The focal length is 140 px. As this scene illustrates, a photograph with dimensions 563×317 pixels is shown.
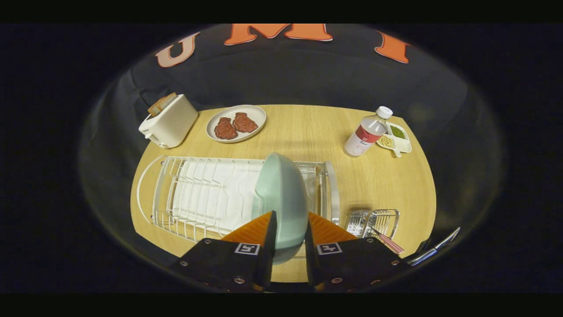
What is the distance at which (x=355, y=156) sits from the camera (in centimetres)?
35.8

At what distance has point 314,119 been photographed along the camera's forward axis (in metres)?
0.435

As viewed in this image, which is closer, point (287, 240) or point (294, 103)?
point (287, 240)

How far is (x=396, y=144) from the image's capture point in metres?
0.361

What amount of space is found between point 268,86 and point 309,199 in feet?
1.595

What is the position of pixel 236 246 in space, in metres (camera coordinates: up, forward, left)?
(-0.059, 0.073, 0.031)

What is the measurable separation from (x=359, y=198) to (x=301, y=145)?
8.71 inches

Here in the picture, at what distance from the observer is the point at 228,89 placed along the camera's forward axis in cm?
49.4

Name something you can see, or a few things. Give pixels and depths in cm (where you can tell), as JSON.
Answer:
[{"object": "plate", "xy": [281, 198]}, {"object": "rack", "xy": [198, 198], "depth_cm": 32.2}]

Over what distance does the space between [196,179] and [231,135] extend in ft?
0.589

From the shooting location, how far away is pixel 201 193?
1.078 ft

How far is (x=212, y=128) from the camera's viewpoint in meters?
0.421

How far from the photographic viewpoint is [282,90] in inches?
19.53

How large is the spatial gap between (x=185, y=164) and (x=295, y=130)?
1.174 ft

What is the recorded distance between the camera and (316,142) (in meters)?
0.393

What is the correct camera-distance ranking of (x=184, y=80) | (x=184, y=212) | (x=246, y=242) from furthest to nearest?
(x=184, y=80), (x=184, y=212), (x=246, y=242)

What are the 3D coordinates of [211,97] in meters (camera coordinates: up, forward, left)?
(0.347, 0.526, 0.337)
